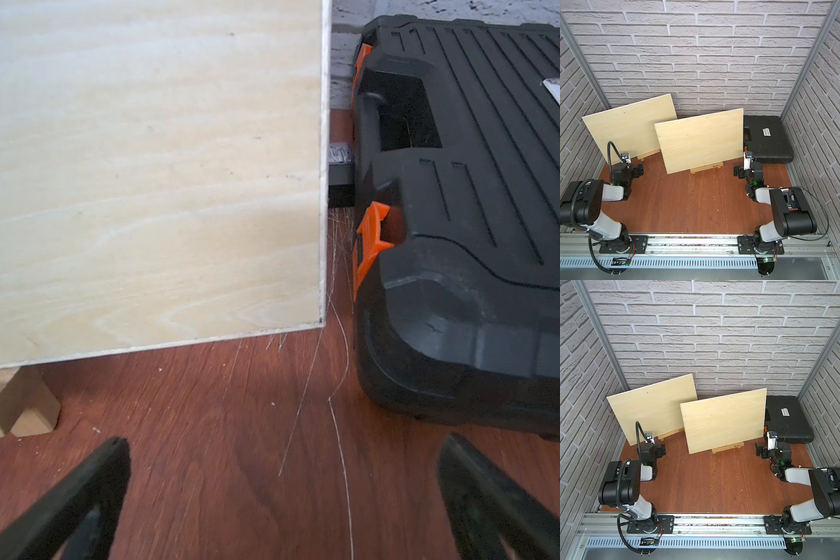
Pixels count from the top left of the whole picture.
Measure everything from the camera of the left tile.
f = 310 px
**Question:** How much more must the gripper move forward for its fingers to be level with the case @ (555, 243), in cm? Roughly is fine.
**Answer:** 6 centimeters.

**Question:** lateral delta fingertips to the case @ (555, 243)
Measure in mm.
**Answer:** 115 millimeters to the right.

